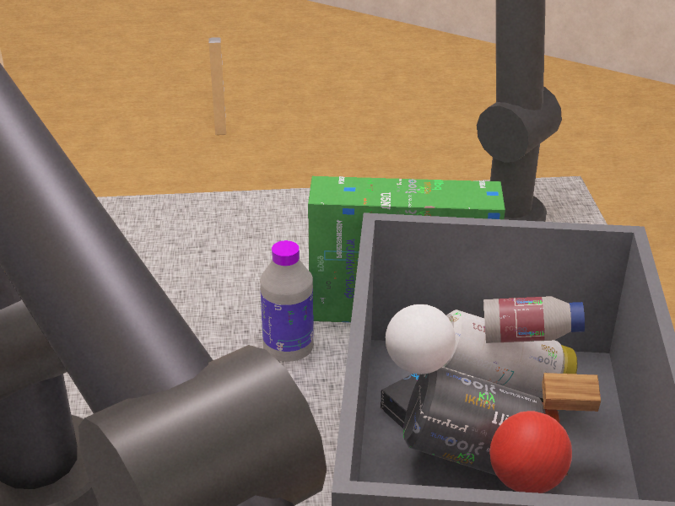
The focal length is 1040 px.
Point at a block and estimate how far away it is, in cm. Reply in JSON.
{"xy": [570, 392], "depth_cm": 99.7}
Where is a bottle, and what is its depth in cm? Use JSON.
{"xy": [287, 304], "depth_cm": 113.9}
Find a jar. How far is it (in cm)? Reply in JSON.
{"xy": [461, 416], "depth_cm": 97.6}
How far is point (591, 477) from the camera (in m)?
1.039
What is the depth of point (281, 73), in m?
3.630
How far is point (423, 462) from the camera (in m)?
1.055
